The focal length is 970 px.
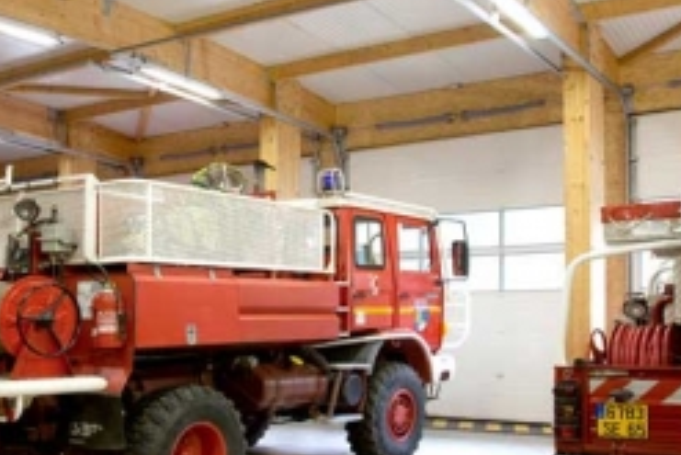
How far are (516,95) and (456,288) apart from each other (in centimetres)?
428

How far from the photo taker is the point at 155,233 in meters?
6.65

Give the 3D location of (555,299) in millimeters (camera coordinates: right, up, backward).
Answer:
(2937, -953, -13856)

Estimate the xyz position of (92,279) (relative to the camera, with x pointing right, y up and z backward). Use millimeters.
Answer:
(-1674, -349, -6477)

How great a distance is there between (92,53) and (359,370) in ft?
18.9

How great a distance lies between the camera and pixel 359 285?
362 inches

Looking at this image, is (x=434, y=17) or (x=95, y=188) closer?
(x=95, y=188)

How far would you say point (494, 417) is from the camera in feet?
46.3

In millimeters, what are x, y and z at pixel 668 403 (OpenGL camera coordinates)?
(1909, -1015, -6017)

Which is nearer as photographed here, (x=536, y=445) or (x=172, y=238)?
(x=172, y=238)

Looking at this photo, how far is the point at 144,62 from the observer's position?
12092 mm

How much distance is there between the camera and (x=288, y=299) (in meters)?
7.91

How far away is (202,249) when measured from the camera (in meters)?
7.11

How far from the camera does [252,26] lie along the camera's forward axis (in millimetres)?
12619

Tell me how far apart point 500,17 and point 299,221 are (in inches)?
165

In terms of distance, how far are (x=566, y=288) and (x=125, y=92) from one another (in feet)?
35.6

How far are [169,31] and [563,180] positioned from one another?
5604mm

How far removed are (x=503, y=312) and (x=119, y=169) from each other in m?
8.39

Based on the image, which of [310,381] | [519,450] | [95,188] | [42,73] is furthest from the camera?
[42,73]

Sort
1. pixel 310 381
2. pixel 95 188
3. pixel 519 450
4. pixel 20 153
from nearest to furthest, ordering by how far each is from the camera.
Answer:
1. pixel 95 188
2. pixel 310 381
3. pixel 519 450
4. pixel 20 153

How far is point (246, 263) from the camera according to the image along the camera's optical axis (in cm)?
759

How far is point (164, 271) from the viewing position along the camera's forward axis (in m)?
6.75

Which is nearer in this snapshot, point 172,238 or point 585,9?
point 172,238
